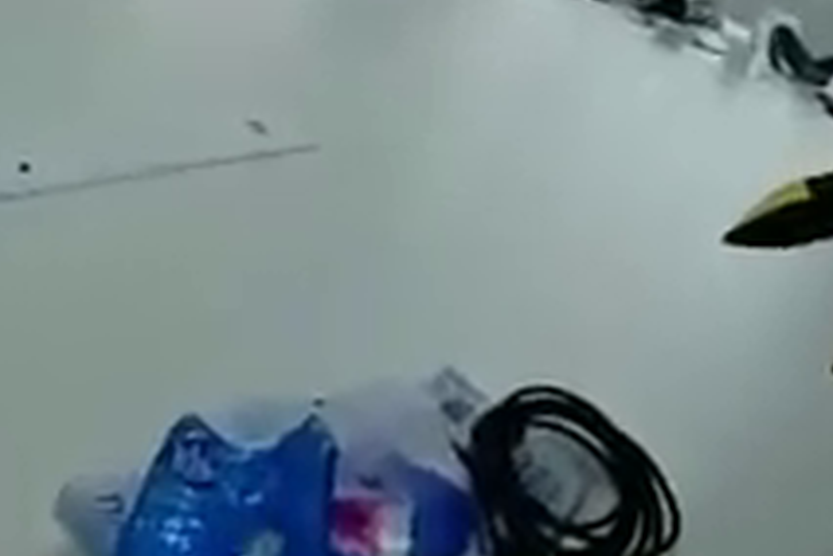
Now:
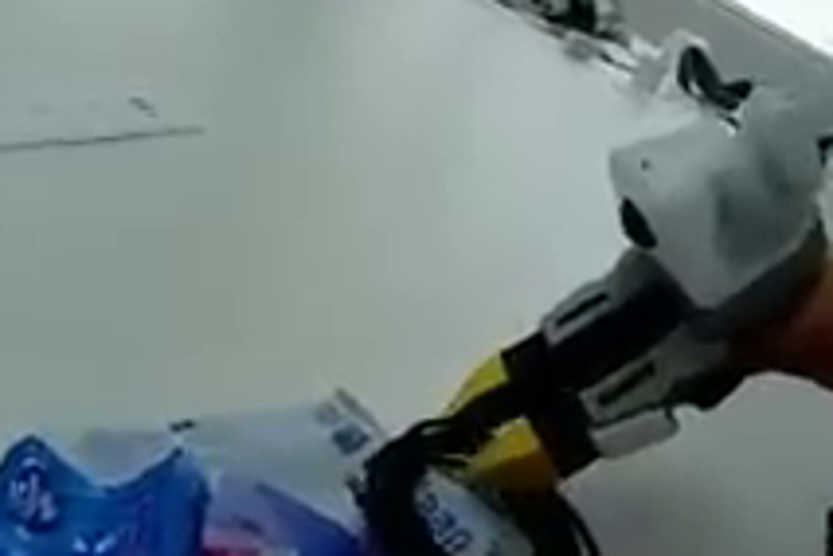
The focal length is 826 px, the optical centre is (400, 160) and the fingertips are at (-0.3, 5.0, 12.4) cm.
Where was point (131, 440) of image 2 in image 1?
[272, 413]
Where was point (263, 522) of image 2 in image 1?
[384, 479]
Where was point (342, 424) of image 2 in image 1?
[449, 397]
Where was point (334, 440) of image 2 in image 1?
[443, 410]
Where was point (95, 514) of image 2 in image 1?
[245, 474]
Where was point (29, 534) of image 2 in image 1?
[191, 491]
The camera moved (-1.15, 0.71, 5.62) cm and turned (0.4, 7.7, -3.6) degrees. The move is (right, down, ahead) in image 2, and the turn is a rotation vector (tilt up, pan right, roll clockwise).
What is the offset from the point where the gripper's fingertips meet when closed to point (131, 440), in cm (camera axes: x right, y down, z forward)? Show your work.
Match in image 1: (272, 413)
Lens distortion: too large to triangulate
Depth ≈ 23.0 cm
Right of the camera ≈ -8.2 cm
Down from the camera ≈ 8.5 cm
From the fingertips = (right, down, depth) − fingertips = (-8.2, 8.5, 23.0) − (-0.3, 5.0, 12.4) = (-7.9, 3.5, 10.6) cm
Between the fingers? no
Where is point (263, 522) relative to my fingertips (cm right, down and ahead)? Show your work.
Match in image 1: (384, 479)
Lens distortion: too large to triangulate
Depth ≈ 25.8 cm
Right of the camera ≈ -4.6 cm
Down from the camera ≈ 12.3 cm
From the fingertips = (right, down, depth) − fingertips = (-4.6, 12.3, 25.8) − (-0.3, 5.0, 12.4) = (-4.3, 7.3, 13.4) cm
Between the fingers? no
